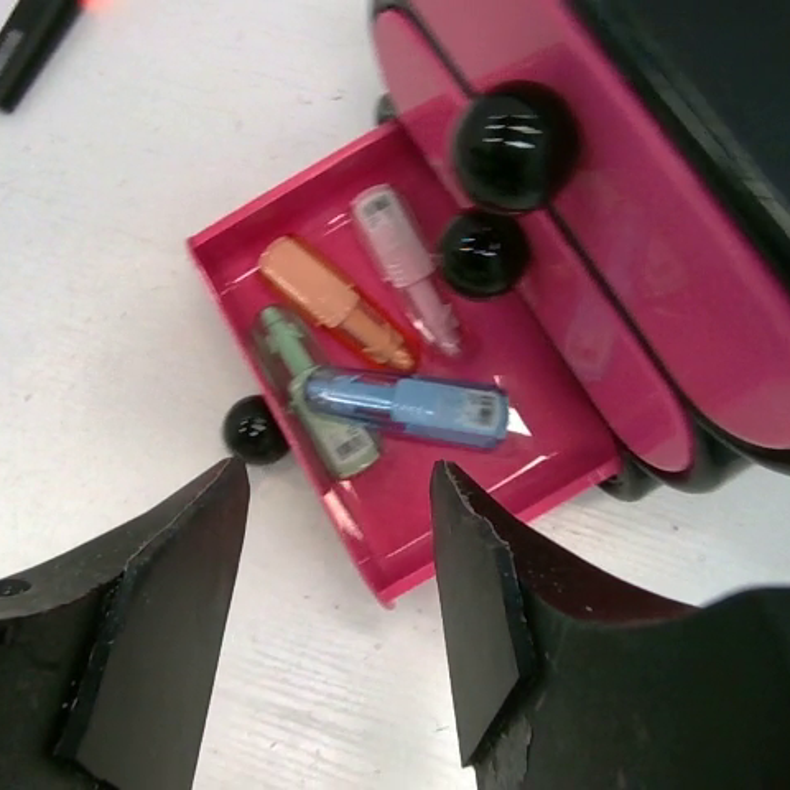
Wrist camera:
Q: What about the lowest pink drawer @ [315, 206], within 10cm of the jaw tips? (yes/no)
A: no
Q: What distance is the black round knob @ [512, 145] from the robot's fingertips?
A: about 84mm
